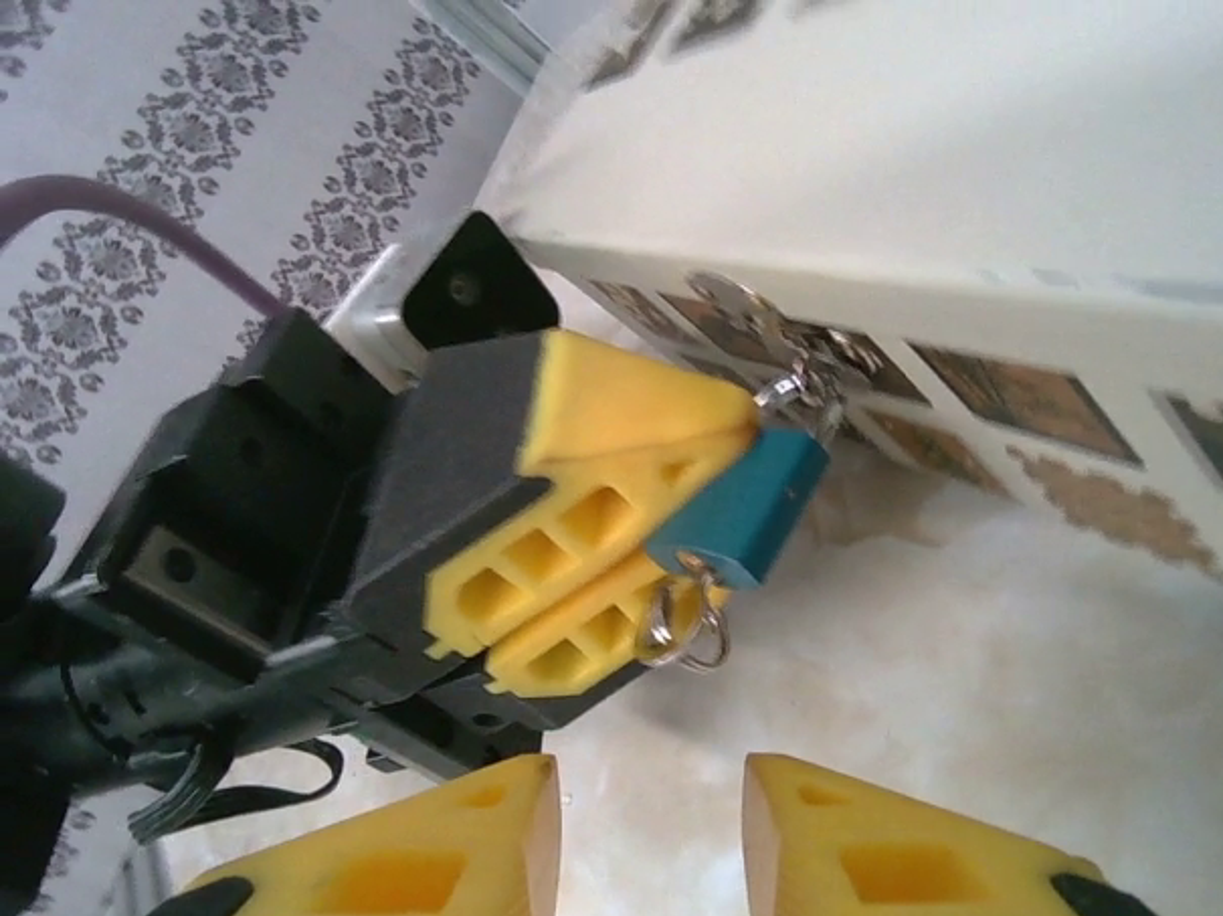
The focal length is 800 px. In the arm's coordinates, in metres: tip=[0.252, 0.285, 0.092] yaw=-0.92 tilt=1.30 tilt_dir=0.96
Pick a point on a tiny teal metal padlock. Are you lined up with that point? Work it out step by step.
Tiny teal metal padlock: pixel (750, 514)
Spot straight below the gripper: (1007, 909)
Gap right in the image ~ 0.011 m (as if seen from straight overhead; perspective puts the point's pixel left of the landing spot)
Gap up in the image ~ 0.041 m
Image right, in the arm's axes = (cos(yaw), sin(yaw)) = (cos(-0.92), sin(-0.92)) = (0.606, -0.796)
Image up, in the arm's axes = (-sin(yaw), cos(yaw)) = (0.796, 0.606)
Move = gap right * image right + gap up * image up = 0.011 * (0.606, -0.796) + 0.041 * (0.796, 0.606) = (0.039, 0.016) m
Goal = tip + move = (0.252, 0.285) + (0.039, 0.016) = (0.291, 0.301) m
Distance to move = sqrt(0.039**2 + 0.016**2) = 0.042 m
Lined up (within 0.02 m)? 0.042 >= 0.02, so no
